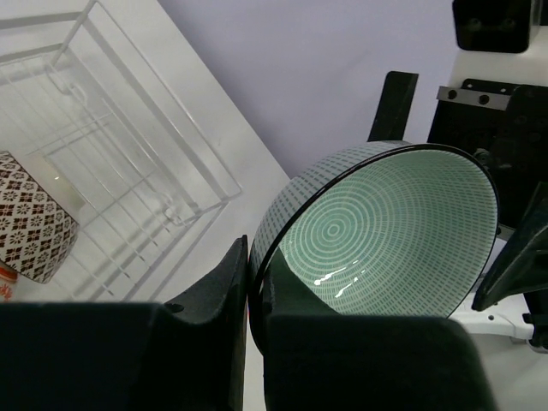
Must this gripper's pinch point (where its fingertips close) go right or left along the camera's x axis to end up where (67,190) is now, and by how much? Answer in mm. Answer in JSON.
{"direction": "left", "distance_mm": 150}

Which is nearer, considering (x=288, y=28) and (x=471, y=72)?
(x=471, y=72)

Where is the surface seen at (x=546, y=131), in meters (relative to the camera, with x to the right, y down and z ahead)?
(0.155, -0.043, 0.188)

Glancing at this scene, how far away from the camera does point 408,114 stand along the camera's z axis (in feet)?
0.762

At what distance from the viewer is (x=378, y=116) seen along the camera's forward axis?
0.780 ft

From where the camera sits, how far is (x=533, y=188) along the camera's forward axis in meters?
0.196

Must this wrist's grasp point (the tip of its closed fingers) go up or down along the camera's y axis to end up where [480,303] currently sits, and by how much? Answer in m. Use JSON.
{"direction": "down", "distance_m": 0.027}

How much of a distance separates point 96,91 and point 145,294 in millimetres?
285

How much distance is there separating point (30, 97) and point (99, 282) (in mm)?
232

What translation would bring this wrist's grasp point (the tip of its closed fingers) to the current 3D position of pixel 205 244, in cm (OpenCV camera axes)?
(-9.6, 3.8, 36.3)

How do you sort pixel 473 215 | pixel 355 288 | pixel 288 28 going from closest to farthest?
pixel 473 215, pixel 355 288, pixel 288 28

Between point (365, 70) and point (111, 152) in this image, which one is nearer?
point (111, 152)

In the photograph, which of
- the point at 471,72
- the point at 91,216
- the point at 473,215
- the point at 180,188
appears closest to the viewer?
the point at 473,215

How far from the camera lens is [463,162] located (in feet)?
0.398

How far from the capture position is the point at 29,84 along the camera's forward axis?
39.1cm

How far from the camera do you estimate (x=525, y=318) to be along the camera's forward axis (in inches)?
17.47

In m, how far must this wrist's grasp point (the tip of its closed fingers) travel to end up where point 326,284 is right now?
0.048

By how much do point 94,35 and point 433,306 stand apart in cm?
41.2

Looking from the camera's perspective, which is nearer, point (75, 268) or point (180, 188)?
point (75, 268)

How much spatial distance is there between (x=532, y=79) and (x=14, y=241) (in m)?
0.338

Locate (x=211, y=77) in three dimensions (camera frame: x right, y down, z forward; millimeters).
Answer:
(-123, -263, 674)

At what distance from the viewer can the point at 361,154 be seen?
10.9 cm

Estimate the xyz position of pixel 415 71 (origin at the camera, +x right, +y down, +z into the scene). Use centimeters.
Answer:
(25.7, -24.4, 59.7)

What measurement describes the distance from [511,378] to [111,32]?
2.892 feet

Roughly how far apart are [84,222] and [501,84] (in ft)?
1.352

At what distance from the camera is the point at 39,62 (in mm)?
410

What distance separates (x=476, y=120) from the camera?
21.8 centimetres
